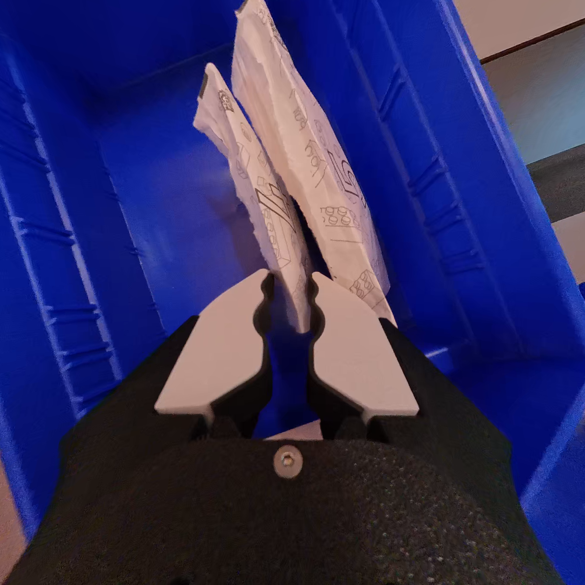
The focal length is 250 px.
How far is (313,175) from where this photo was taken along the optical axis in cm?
11.2

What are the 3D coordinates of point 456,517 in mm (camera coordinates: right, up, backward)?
(28, -39, -42)

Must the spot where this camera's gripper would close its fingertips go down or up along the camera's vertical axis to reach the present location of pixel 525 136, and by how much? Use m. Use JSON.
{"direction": "up", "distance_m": 0.109}

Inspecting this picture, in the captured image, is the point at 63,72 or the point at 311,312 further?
the point at 63,72

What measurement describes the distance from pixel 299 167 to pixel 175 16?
16.5 cm

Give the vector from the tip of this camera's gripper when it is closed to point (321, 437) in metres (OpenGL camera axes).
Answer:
(0.020, -0.104, -0.017)

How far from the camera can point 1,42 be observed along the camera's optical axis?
0.147m

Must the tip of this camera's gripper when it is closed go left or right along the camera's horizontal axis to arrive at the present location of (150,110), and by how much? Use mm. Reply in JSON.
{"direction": "left", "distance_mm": 113}

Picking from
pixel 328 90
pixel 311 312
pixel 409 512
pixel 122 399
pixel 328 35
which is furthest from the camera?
pixel 328 90

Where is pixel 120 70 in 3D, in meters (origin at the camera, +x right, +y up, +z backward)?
(-0.130, 0.169, -0.186)

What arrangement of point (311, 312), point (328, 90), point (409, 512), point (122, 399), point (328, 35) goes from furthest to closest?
point (328, 90) > point (328, 35) > point (311, 312) > point (122, 399) > point (409, 512)

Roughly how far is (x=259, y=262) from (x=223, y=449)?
0.495 ft

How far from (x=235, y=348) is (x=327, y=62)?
0.662ft

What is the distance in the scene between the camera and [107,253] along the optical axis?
0.540 ft

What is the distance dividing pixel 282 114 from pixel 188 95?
0.137 m

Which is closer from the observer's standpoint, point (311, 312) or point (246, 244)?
point (311, 312)

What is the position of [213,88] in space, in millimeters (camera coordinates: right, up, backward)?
(-39, 100, -120)

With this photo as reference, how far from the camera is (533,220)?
0.284ft

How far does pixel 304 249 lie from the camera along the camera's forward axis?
0.133 m

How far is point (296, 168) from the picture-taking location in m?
0.114

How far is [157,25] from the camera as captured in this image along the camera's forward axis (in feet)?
0.557

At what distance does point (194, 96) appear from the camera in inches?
7.69

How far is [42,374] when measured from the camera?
108 mm

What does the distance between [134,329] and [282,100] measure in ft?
0.523

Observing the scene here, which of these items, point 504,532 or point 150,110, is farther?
point 150,110

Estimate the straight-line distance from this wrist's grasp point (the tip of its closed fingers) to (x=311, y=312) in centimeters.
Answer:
2.9

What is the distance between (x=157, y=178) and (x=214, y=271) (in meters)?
0.087
